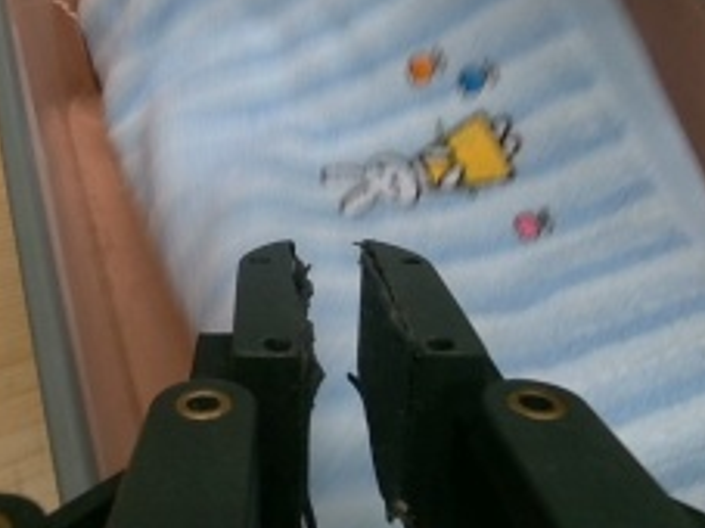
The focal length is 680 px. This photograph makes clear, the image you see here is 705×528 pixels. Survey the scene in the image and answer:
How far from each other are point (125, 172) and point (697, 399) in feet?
0.623

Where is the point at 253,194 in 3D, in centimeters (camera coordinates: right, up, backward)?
(-3.2, 2.2, -21.1)

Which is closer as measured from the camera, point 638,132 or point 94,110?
point 638,132

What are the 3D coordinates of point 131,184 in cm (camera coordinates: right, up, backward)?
(-7.8, 2.8, -23.1)

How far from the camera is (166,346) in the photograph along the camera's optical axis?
199mm

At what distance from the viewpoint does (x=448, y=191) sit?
21.8cm

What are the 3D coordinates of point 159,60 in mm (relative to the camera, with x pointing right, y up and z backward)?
(-70, 74, -236)

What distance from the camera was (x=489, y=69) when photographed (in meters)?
0.236

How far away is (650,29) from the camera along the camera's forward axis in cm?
21.8

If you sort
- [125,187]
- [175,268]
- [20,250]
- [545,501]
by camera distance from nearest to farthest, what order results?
[545,501] < [20,250] < [175,268] < [125,187]

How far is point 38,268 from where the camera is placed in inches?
4.59

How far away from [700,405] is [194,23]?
198 mm

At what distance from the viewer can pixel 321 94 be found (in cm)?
23.4

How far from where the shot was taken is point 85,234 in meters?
0.207

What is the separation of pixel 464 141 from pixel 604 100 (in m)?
0.045

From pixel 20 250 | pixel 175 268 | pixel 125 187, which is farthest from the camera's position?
pixel 125 187

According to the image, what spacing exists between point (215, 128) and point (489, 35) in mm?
98

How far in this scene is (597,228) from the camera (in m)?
0.215

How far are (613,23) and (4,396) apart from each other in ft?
0.724

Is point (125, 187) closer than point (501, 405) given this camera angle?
No

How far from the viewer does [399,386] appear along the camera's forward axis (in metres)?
0.084

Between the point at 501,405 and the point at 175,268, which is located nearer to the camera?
the point at 501,405

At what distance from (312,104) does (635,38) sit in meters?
0.103
